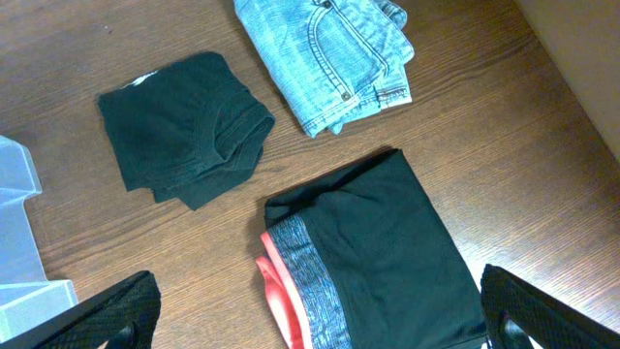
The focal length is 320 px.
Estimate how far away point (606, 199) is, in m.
0.37
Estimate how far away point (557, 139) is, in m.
0.39
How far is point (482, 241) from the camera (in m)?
0.36
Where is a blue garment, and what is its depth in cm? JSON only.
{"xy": [334, 47], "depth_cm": 35.1}
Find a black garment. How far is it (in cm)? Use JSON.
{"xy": [188, 122], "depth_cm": 33.7}
